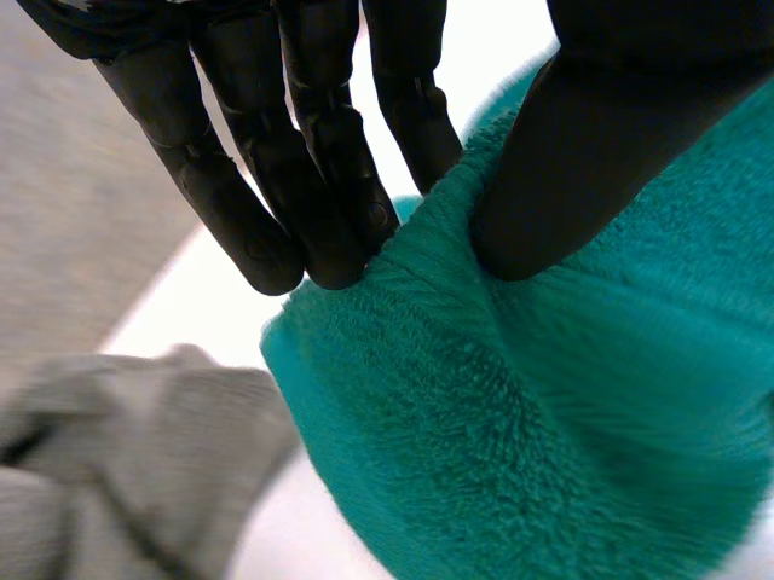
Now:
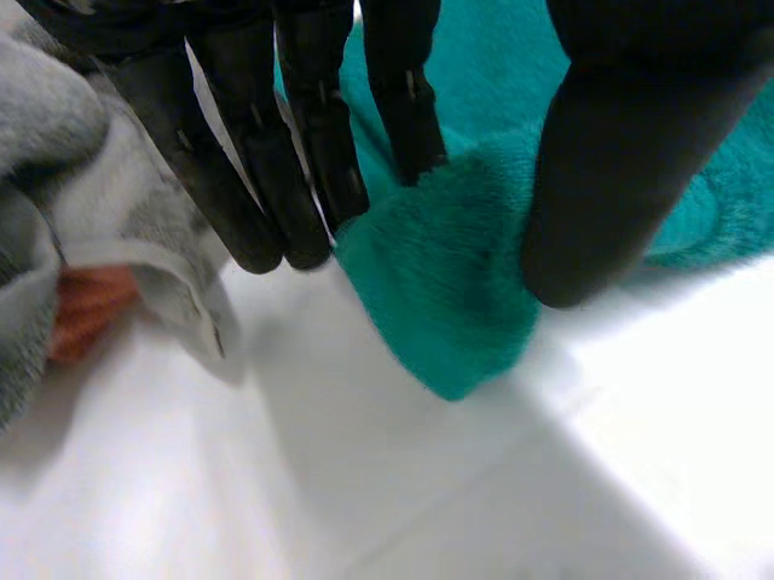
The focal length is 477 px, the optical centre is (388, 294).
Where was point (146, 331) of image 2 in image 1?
out of view
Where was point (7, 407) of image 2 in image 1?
out of view
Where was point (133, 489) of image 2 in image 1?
out of view
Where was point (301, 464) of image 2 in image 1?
out of view
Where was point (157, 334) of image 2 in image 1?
out of view
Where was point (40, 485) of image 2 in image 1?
out of view
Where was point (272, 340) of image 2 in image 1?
out of view
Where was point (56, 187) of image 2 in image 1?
out of view
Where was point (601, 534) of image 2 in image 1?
out of view
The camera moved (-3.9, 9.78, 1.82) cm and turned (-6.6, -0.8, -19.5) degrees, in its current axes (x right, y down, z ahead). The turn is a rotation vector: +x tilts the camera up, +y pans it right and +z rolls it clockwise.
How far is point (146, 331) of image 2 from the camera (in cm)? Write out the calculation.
Match in image 1: out of view, so can't triangulate
Depth: about 22.7 cm
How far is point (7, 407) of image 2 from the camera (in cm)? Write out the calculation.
Match in image 1: out of view, so can't triangulate
Depth: about 17.7 cm
